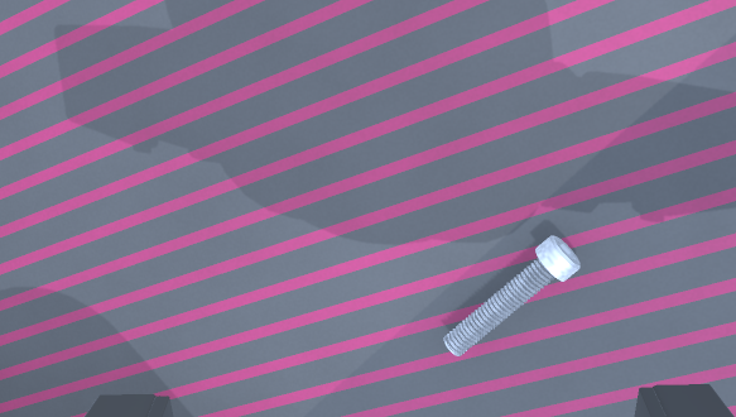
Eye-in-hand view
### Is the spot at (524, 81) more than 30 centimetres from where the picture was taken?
nope

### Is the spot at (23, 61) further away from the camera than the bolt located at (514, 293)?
yep

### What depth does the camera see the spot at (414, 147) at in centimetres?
17.0 centimetres

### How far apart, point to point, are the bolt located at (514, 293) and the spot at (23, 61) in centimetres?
13.4 centimetres

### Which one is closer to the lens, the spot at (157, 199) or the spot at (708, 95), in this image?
the spot at (708, 95)

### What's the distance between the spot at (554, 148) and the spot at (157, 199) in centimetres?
9.9 centimetres

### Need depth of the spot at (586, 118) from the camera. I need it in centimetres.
15.8 centimetres

